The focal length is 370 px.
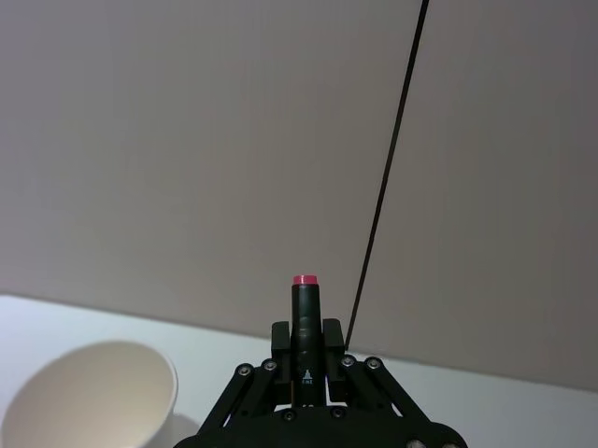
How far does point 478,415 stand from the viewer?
33.2cm

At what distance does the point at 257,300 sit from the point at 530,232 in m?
0.244

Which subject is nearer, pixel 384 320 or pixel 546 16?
pixel 546 16

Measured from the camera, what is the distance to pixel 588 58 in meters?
0.219

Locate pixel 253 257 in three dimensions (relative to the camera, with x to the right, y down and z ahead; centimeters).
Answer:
(-3.8, 3.0, 33.6)

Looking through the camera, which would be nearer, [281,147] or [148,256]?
[281,147]

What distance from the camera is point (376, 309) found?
34.9cm

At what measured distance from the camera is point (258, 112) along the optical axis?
0.266 metres

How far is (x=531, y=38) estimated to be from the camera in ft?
0.714

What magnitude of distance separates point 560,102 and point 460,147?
6.4 cm

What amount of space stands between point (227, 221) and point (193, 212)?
3.0cm

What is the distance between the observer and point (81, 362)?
0.758ft

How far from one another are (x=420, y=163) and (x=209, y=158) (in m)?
0.161

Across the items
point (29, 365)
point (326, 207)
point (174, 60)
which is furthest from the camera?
point (29, 365)

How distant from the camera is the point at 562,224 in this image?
0.906ft

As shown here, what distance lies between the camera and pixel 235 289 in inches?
14.20

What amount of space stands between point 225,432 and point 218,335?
28.5 cm

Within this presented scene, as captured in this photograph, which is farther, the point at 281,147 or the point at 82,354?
the point at 281,147

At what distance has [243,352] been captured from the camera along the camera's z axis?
36.6 cm

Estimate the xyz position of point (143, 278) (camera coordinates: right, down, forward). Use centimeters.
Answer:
(-15.4, 5.5, 37.0)

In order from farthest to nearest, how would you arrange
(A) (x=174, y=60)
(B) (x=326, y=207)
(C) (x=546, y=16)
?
(B) (x=326, y=207) > (A) (x=174, y=60) > (C) (x=546, y=16)

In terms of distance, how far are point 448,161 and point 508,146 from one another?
0.130ft

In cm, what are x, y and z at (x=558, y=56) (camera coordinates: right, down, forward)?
(15.9, -10.2, 22.0)
